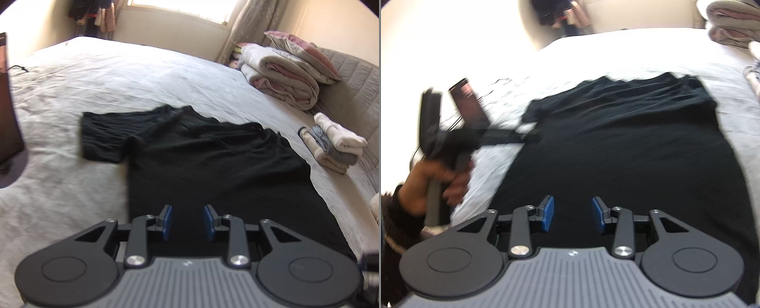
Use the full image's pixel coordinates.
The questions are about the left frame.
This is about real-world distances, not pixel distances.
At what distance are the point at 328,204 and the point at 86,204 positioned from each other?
457 mm

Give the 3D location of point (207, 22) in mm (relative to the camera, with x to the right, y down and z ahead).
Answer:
(287, -1965, 1800)

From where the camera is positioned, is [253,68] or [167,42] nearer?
[253,68]

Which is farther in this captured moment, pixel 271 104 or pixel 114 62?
pixel 271 104

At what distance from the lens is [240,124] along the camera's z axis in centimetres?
45.3

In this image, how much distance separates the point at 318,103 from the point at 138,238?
4.648 feet

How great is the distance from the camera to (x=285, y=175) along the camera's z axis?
1.029ft

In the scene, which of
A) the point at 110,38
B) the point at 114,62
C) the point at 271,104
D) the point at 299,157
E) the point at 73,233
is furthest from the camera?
the point at 110,38

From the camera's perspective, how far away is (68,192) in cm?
17.0

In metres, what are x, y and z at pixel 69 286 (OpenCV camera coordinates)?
(-0.039, 0.039, 0.038)

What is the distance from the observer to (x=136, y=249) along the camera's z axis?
0.222 feet

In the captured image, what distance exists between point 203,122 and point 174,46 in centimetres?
227.2

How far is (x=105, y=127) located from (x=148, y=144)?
8.9 centimetres

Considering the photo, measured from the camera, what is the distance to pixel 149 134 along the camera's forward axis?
0.281m

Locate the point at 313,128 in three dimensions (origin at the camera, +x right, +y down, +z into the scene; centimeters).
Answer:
(45.6, -13.7, 50.6)

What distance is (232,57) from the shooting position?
195.3cm

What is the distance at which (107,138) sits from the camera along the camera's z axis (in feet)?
0.826

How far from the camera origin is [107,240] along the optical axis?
7.2 centimetres

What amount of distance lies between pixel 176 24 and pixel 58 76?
7.150 ft

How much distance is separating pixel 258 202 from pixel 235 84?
0.778 metres

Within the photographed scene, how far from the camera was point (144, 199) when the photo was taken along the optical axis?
0.196 metres

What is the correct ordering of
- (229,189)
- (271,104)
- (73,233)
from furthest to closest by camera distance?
(271,104)
(229,189)
(73,233)

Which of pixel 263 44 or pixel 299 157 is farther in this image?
pixel 263 44
